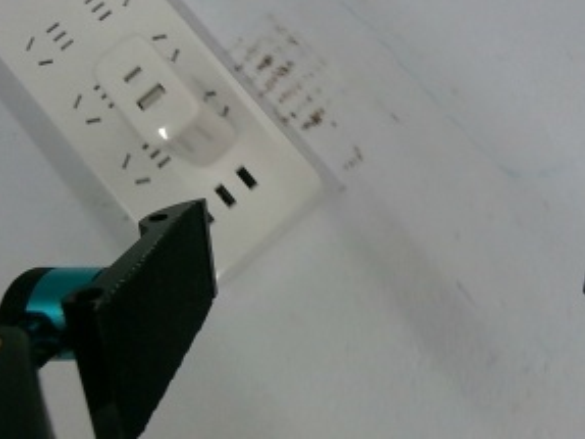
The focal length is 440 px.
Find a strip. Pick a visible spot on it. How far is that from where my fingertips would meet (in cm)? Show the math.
Where the fingertips would meet: pixel (387, 219), depth ≈ 11.2 cm
Strip: pixel (74, 82), depth ≈ 23.0 cm
Forward = object depth - fingertip depth = 23.0 - 11.2 = 11.8 cm
Right of the fingertips ≈ -15.4 cm
Down from the fingertips ≈ -6.4 cm
Total distance = sqrt(forward^2 + right^2 + down^2) = sqrt(11.8^2 + (-15.4)^2 + (-6.4)^2) = 20.4 cm
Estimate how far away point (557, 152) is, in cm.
25.8
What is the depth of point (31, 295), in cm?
7.1
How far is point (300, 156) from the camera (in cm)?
22.6
